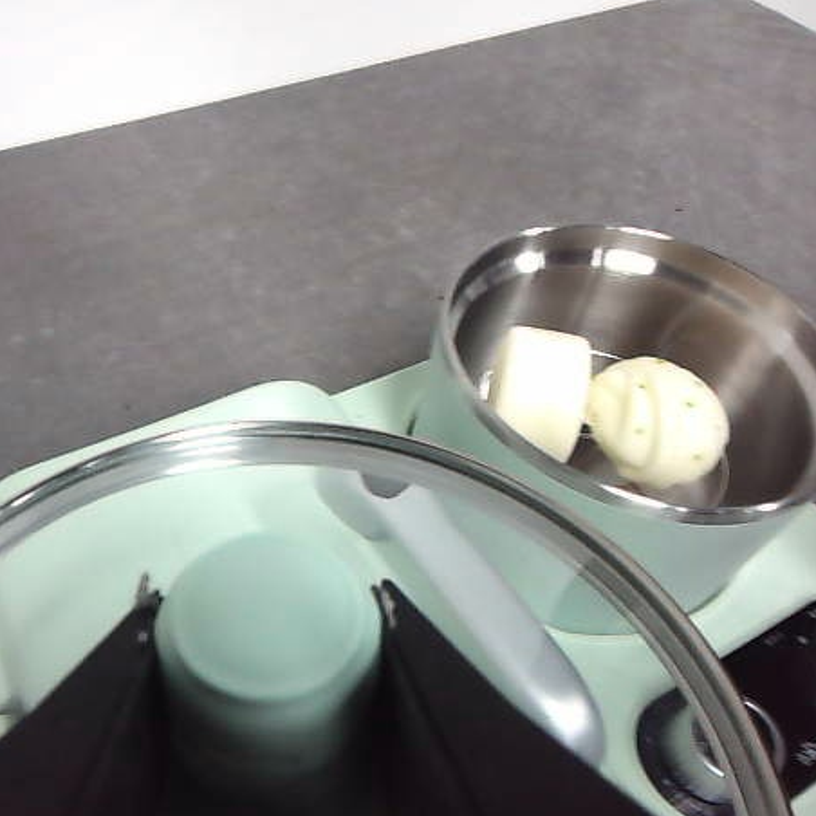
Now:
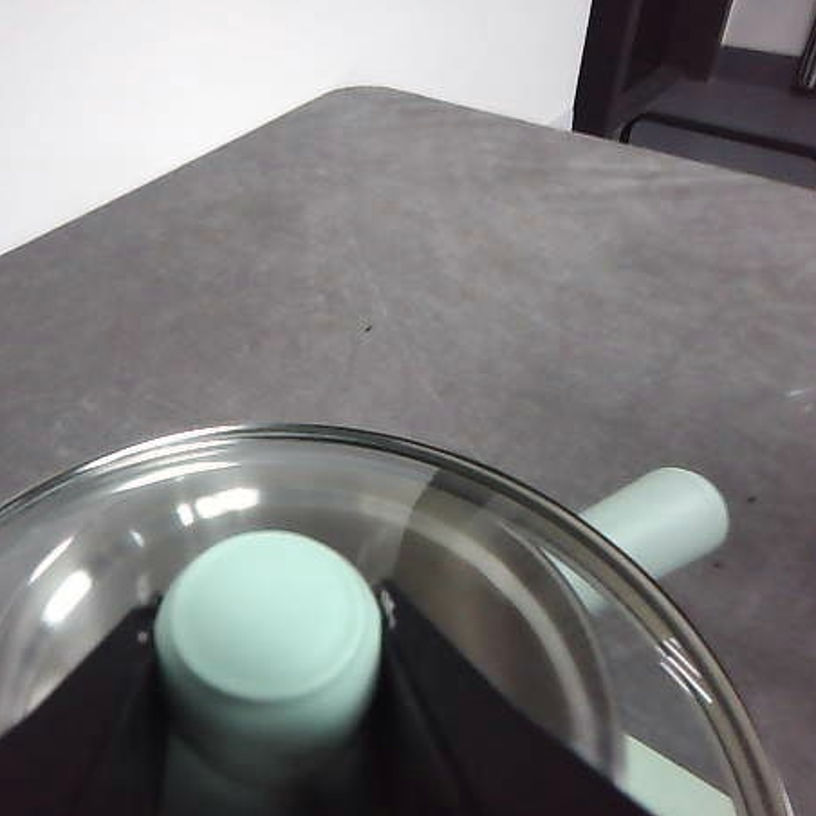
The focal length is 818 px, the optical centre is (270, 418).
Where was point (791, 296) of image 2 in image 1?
out of view
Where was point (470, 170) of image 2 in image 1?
[812, 100]
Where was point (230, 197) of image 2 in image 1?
[577, 65]
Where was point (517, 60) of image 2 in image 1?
out of view
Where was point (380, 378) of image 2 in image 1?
hidden
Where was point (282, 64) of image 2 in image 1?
out of view
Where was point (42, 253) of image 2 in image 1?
[404, 72]
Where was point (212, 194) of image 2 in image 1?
[561, 58]
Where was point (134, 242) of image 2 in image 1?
[484, 83]
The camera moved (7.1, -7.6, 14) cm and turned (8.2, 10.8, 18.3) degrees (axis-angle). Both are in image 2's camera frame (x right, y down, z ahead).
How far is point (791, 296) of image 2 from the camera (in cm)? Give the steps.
Match in image 1: out of view, so can't triangulate
Estimated depth ≈ 54.5 cm
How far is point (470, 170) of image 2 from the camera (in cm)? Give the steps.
Match in image 1: (812, 100)
Lens distortion: small
With the camera's turn undone = (812, 100) rotated by (-8.2, -10.8, -18.3) degrees = (505, 139)
Shift in x = 505 - 470 = 35 px
Pixels from centre = 505 - 270 = 235 px
Depth = (focal length · move right - pixels from centre · move ahead) / shift = (818 · 7.1 - 235 · 14) / 35 = (5807.8 - 3290) / 35 = 2517.8 / 35 = 71.9 cm
